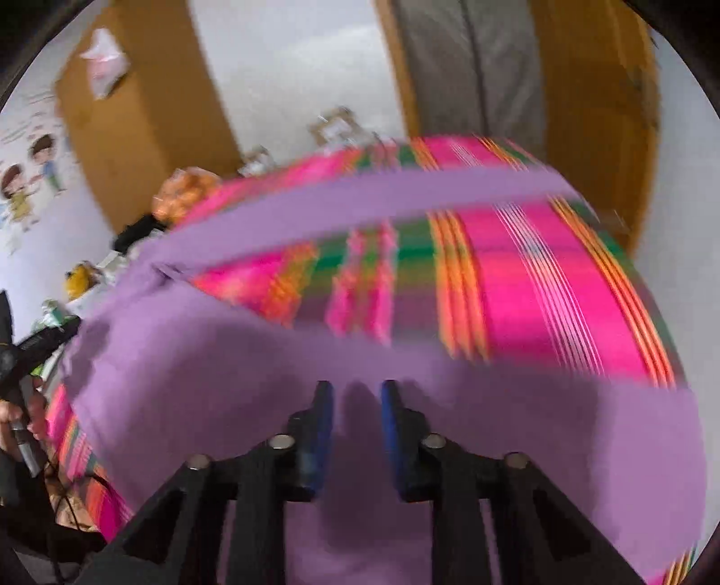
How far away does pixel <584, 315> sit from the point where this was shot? It's 141 millimetres away.
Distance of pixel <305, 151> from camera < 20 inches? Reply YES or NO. NO
